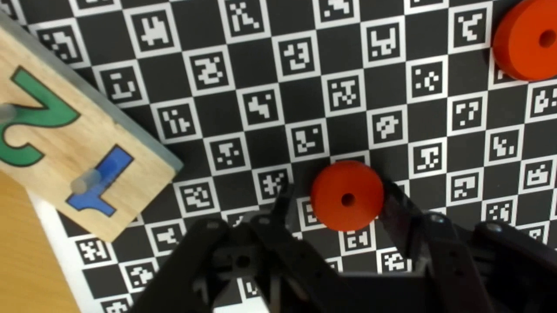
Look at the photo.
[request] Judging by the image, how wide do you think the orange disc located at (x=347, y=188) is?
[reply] 34 mm.
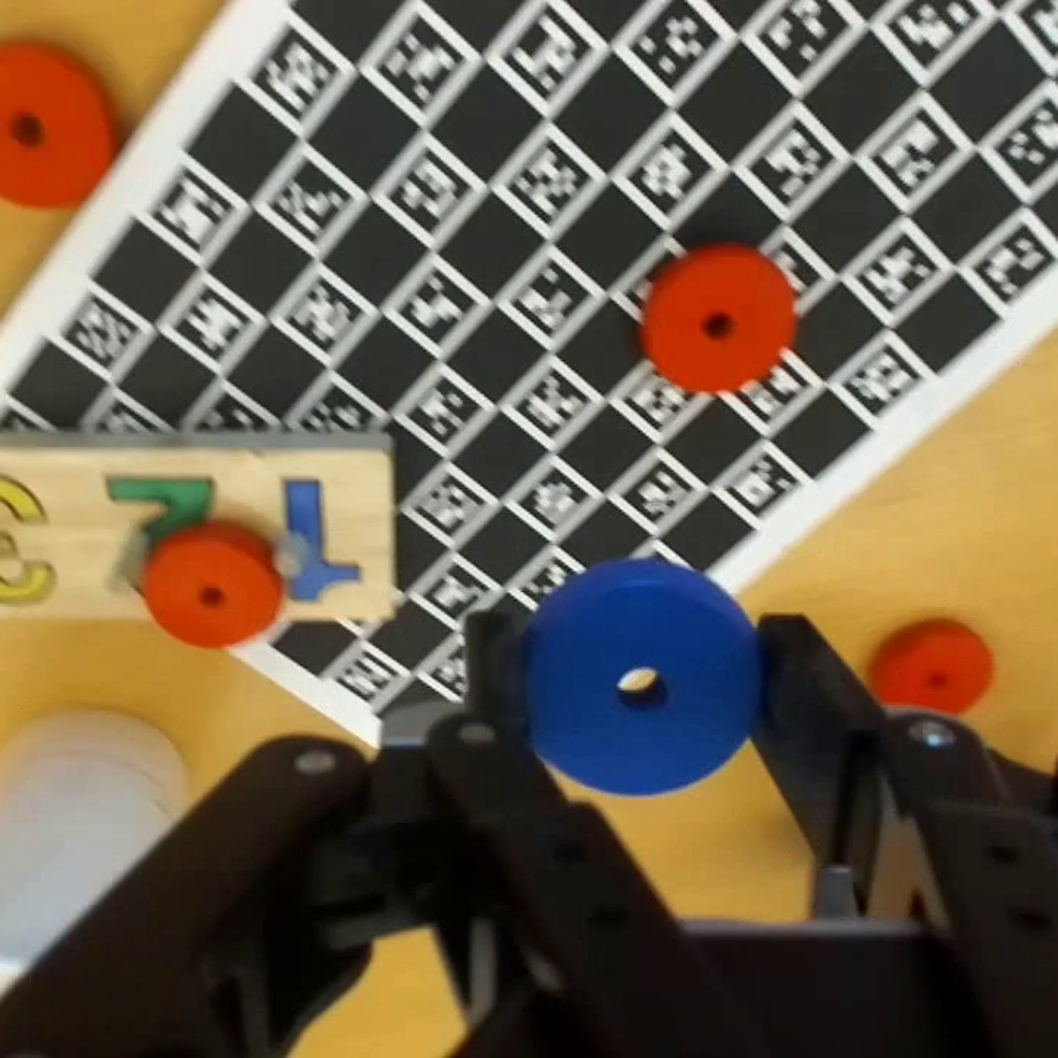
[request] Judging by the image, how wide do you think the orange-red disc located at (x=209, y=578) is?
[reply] 35 mm.
